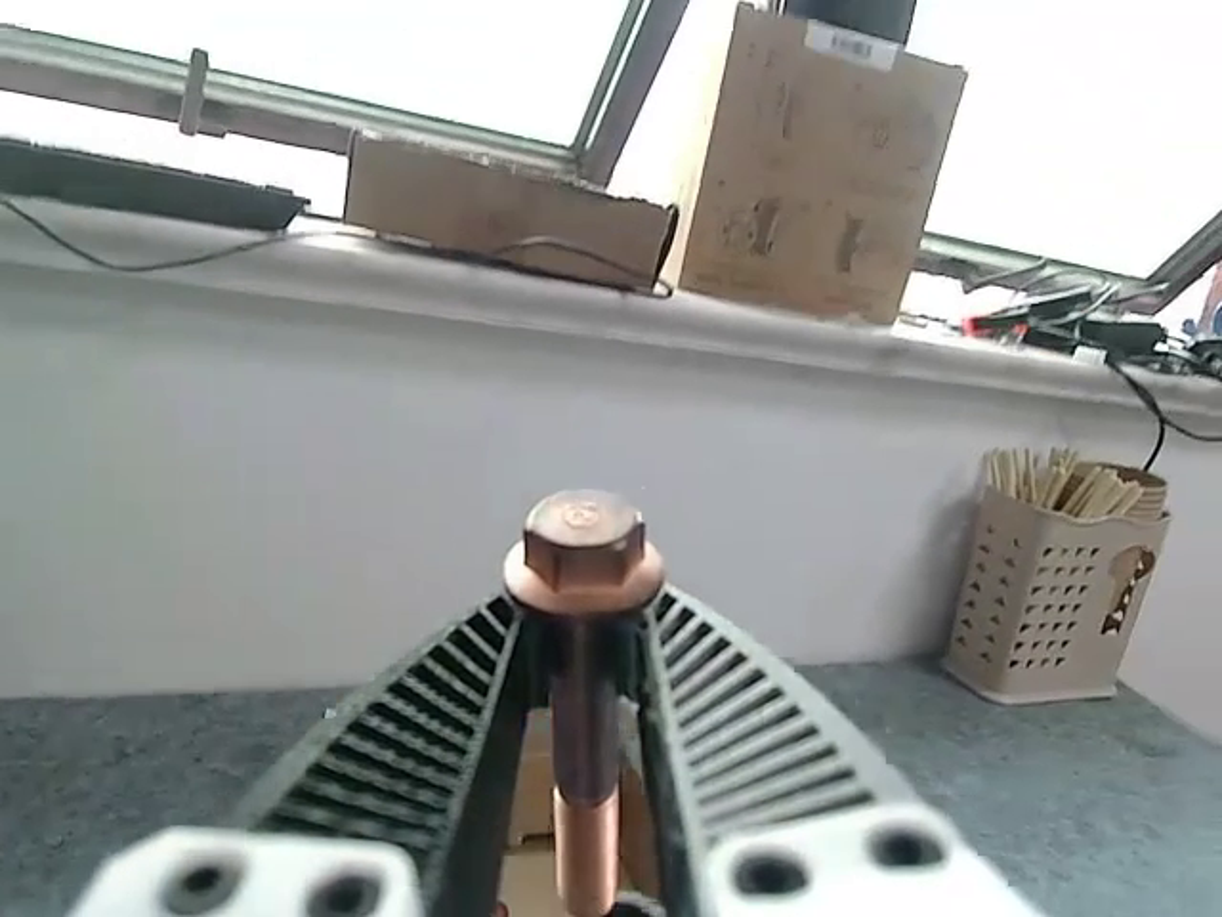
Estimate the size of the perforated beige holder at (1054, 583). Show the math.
Physical size ≈ 15.6 cm
Edges: (1030, 701), (1073, 521)
Apparent size = √((1073 - 1030)² + (701 - 521)²) = 185 px
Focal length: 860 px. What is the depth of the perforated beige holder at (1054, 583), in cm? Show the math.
Distance = focal length × physical size / apparent size = 860 × 15.6 / 185 = 72.5 cm
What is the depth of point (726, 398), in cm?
58.9
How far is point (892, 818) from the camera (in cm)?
7.9
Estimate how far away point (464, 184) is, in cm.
46.5
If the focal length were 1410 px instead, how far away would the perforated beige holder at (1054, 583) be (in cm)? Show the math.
Distance = focal length × physical size / apparent size = 1410 × 15.6 / 185 = 118.9 cm
